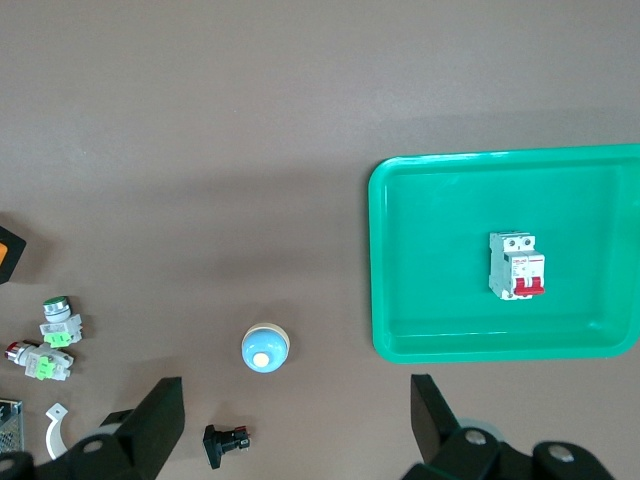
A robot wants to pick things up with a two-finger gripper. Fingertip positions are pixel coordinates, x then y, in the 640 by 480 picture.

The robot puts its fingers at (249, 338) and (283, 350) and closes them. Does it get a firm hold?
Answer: No

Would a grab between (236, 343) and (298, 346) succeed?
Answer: Yes

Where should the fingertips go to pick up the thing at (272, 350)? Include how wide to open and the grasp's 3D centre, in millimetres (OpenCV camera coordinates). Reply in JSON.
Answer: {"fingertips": [[237, 334], [294, 354]], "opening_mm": 82, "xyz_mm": [-76, 139, 524]}

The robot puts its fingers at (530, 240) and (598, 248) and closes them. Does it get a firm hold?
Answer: No

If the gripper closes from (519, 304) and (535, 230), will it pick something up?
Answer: Yes

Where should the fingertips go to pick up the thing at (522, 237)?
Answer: [[482, 274], [552, 273]]

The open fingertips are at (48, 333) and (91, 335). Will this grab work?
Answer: Yes

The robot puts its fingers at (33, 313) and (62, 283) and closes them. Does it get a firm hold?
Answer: No

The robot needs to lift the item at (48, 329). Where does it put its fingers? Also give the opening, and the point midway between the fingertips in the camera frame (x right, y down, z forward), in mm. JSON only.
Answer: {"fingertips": [[45, 296], [87, 339]], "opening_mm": 79, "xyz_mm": [-353, 106, 530]}

